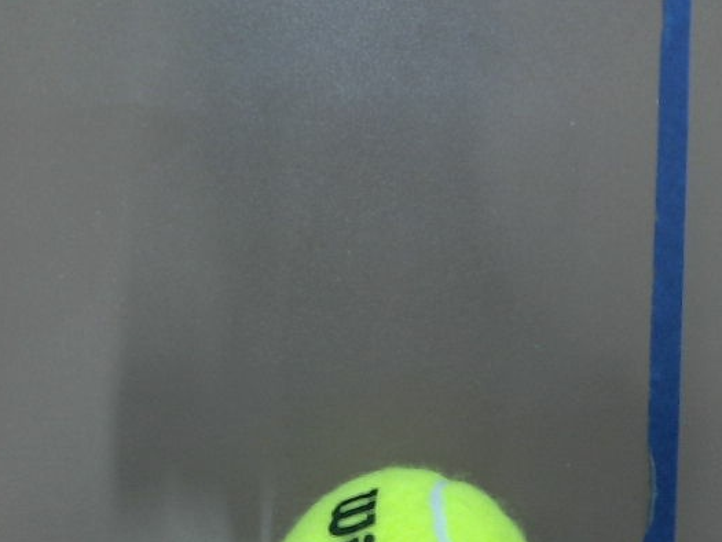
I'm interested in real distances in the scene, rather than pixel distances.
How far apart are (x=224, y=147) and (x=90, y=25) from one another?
56 mm

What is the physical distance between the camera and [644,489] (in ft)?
0.64

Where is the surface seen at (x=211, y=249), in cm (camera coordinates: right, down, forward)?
(-4.5, -0.6, 19.3)

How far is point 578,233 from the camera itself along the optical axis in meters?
0.20

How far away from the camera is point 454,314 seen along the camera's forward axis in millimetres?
196

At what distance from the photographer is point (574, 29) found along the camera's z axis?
20.5 centimetres

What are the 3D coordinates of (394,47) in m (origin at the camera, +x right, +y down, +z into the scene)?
(0.010, -0.071, 0.201)

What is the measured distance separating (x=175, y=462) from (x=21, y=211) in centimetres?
8.7

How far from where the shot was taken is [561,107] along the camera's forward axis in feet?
0.66

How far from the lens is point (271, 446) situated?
19.1cm

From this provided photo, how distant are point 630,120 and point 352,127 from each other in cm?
9.0

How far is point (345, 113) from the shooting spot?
0.20m

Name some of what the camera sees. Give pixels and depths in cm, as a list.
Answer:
- yellow tennis ball (409,541): 13.2 cm

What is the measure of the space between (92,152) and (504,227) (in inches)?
5.02

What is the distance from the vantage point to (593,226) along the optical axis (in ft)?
0.65
